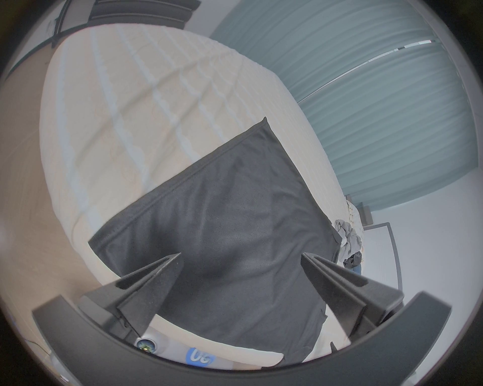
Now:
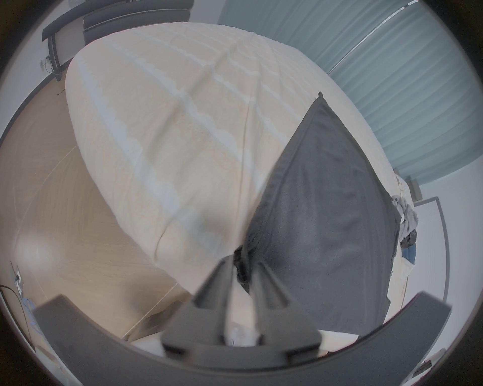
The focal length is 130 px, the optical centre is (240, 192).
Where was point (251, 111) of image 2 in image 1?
[171, 130]
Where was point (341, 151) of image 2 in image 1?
[268, 174]
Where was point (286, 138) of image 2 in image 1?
[199, 158]
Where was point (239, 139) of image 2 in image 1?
[148, 155]
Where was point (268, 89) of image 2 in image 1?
[203, 109]
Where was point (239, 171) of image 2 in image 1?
[138, 183]
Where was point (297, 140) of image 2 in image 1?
[211, 160]
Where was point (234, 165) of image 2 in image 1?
[135, 177]
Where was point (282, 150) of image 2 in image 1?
[189, 168]
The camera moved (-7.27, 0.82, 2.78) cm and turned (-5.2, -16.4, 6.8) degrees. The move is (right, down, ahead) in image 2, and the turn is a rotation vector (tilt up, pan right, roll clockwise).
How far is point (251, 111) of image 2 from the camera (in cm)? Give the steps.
Match in image 1: (171, 130)
Lens distortion: too large to triangulate
Depth ≈ 14.4 cm
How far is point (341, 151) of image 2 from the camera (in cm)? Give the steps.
Match in image 1: (268, 174)
Lens distortion: too large to triangulate
Depth ≈ 20.8 cm
